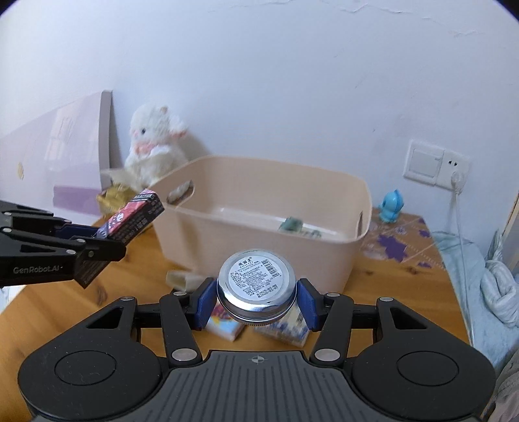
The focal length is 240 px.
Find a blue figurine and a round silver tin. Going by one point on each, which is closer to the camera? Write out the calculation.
Blue figurine: at (390, 208), depth ≈ 45.4 cm
Round silver tin: at (256, 281), depth ≈ 13.5 cm
Depths: 13.5 < 45.4
Closer to the camera: round silver tin
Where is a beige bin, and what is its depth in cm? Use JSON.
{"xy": [238, 204], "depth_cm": 47.6}
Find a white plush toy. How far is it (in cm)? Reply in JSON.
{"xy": [155, 153], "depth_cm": 46.4}
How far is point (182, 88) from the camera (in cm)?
49.9
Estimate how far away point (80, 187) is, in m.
0.629
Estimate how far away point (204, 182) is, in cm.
45.0
